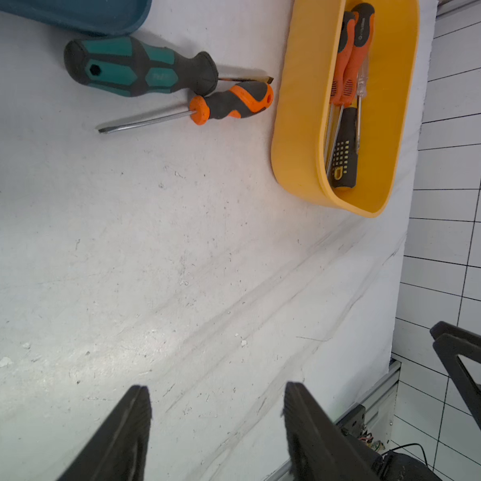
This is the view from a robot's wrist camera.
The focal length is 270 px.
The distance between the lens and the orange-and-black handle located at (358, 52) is 303 millimetres.
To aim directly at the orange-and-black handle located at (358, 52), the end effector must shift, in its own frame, up.
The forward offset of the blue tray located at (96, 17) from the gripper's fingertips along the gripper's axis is 142 millimetres.
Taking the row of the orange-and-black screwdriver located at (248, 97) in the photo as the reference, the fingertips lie below it.
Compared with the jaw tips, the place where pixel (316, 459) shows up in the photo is lower.
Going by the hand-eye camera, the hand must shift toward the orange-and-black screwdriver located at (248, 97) up.
